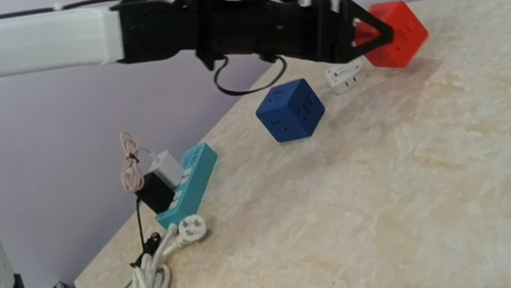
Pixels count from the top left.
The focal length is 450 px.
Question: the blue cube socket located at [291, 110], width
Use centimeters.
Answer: It measures about 7.9 centimeters.

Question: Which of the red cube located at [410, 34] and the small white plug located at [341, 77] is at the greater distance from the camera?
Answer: The small white plug is the farther one.

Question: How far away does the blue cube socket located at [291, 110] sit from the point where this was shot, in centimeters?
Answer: Its depth is about 57.1 centimeters.

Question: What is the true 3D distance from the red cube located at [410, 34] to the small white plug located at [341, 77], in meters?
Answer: Close to 0.144 meters.

